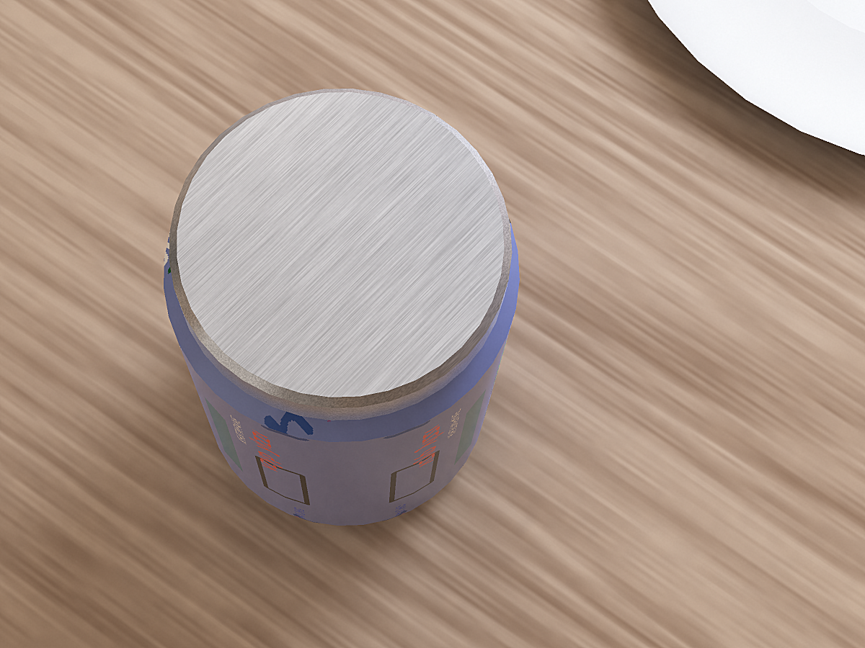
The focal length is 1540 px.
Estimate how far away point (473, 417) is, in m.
0.413
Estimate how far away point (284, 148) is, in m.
0.365
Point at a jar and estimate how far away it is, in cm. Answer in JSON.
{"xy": [342, 300], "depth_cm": 35.3}
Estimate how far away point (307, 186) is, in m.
0.362
